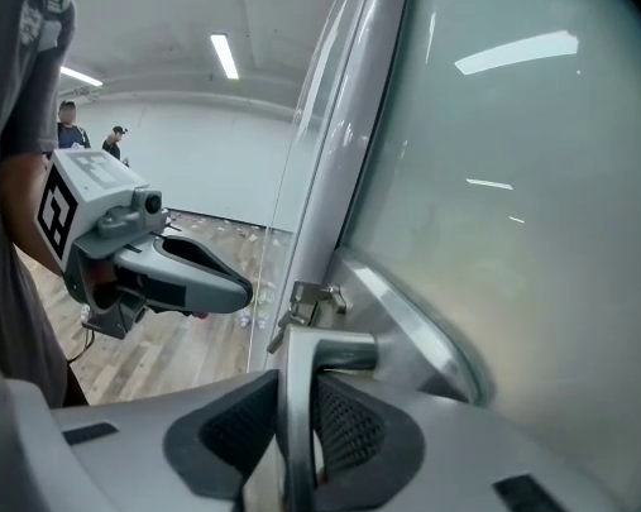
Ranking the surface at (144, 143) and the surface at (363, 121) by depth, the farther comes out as the surface at (144, 143).
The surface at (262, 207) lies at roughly 4.6 m from the camera.
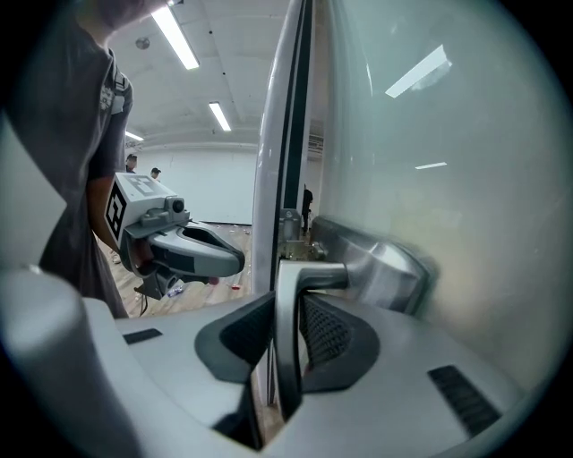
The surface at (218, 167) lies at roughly 4.5 m from the camera.
